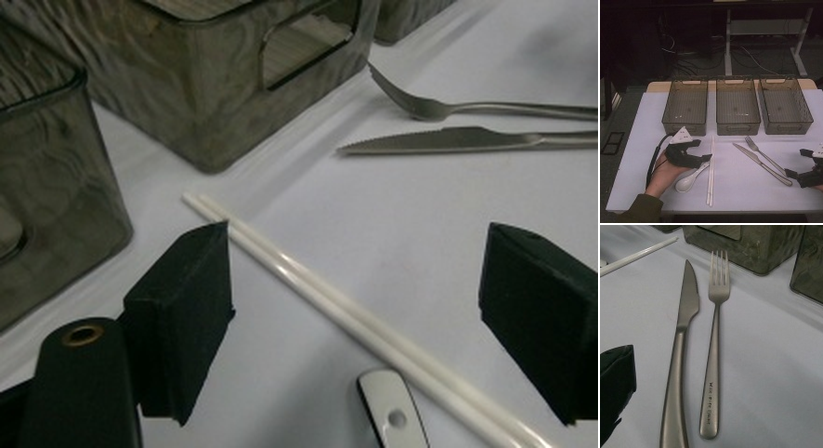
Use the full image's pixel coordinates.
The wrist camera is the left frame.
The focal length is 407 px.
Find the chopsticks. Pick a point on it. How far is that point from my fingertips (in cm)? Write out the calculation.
Where the fingertips would meet: pixel (355, 250), depth ~ 11.4 cm
Chopsticks: pixel (337, 308), depth ~ 16.9 cm
Forward = object depth - fingertip depth = 16.9 - 11.4 = 5.5 cm
Right of the fingertips ~ -0.3 cm
Down from the fingertips ~ 2.8 cm
Straight-line distance = sqrt(forward**2 + right**2 + down**2) = sqrt(5.5**2 + (-0.3)**2 + 2.8**2) = 6.2 cm
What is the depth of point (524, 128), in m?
0.263
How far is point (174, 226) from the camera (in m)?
0.185
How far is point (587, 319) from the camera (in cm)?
6.7
